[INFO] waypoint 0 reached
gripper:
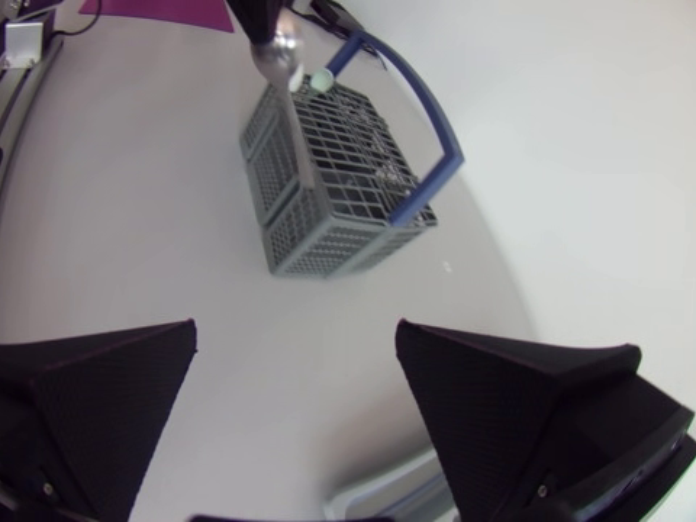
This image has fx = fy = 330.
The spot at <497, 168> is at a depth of 739mm.
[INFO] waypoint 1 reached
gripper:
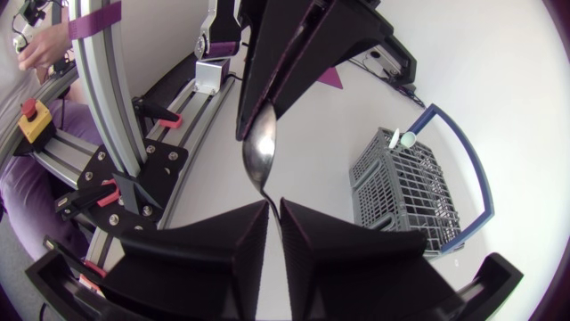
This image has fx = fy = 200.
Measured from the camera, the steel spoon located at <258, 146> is 83mm away.
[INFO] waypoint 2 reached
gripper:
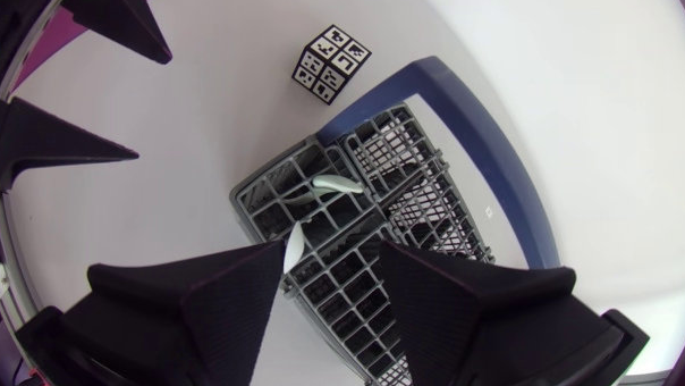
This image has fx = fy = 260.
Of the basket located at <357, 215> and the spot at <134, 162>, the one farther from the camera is the spot at <134, 162>.
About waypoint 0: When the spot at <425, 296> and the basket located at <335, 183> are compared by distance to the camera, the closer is the basket located at <335, 183>.
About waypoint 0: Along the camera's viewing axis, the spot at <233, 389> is 261mm out.
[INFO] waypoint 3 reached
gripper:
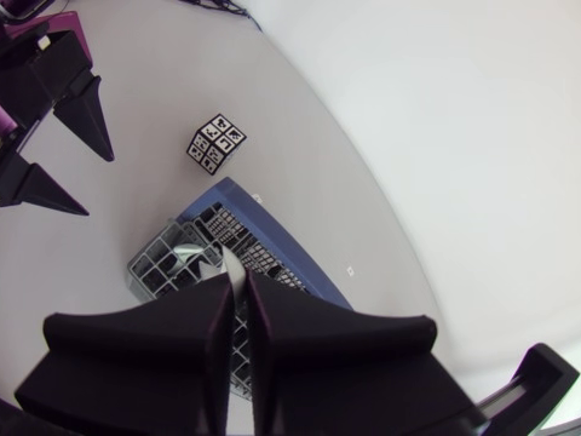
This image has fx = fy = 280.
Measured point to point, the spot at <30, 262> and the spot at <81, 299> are 84mm apart.
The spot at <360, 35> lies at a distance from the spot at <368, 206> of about 434mm.
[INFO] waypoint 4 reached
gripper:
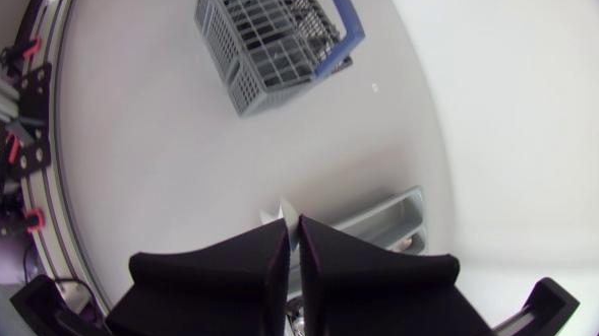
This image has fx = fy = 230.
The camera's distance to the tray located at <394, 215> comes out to 479mm.
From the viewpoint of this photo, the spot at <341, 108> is 433mm away.
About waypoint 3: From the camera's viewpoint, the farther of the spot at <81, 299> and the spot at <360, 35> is the spot at <360, 35>.
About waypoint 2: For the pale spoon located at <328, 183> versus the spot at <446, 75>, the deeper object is the pale spoon located at <328, 183>.
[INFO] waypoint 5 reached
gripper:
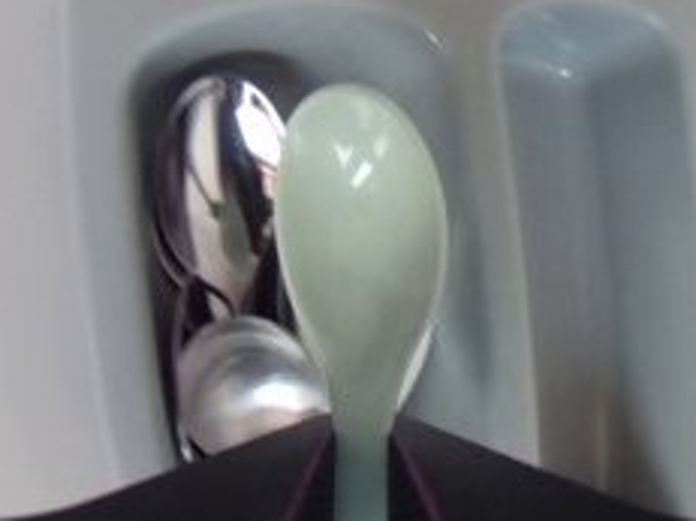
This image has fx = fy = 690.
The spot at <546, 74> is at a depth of 150mm.
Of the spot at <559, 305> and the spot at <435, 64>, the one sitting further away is the spot at <559, 305>.
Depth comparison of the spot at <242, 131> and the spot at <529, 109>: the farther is the spot at <529, 109>.
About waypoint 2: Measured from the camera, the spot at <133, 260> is 183mm away.
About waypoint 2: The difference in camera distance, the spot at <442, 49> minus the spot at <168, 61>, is 337mm.
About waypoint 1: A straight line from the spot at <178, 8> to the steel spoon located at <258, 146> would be 2000mm long.
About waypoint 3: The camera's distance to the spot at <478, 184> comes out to 548mm.
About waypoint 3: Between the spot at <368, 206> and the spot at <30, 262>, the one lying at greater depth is the spot at <368, 206>.
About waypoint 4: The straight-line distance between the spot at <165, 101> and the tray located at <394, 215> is 494mm.
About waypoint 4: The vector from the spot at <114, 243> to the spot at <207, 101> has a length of 257mm.
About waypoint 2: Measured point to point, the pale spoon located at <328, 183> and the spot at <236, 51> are 243mm apart.
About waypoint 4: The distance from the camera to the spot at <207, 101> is 318mm.
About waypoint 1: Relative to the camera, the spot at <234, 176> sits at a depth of 322mm.
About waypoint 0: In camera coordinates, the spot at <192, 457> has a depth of 210mm.
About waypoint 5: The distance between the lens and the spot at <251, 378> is 112mm.
